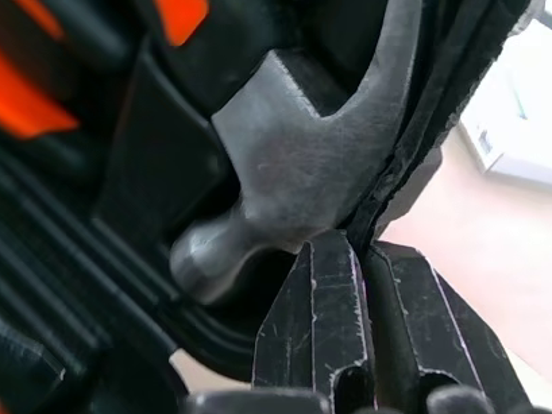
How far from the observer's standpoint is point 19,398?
0.132 metres

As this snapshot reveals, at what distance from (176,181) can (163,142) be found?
10 mm

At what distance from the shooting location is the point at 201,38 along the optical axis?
0.393ft

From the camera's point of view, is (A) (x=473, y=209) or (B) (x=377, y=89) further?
(A) (x=473, y=209)

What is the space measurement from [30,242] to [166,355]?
54 millimetres

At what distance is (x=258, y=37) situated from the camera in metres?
0.113

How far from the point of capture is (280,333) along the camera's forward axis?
2.86 inches

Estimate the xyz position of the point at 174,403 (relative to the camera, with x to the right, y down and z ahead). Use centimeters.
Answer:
(-2.7, 5.3, 14.4)

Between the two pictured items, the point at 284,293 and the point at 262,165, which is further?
the point at 262,165

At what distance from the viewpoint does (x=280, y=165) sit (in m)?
0.106

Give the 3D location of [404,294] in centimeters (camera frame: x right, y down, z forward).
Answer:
(1.9, 1.3, 7.8)

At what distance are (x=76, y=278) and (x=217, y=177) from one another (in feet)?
0.186

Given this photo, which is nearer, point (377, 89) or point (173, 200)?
point (377, 89)

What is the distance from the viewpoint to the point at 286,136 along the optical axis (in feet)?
0.337

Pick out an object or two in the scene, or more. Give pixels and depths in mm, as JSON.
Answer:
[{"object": "hammer", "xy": [297, 166], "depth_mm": 103}]

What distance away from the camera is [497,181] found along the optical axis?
34.4cm

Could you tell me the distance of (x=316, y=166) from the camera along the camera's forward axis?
10.1cm

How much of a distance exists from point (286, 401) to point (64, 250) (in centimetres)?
12.5
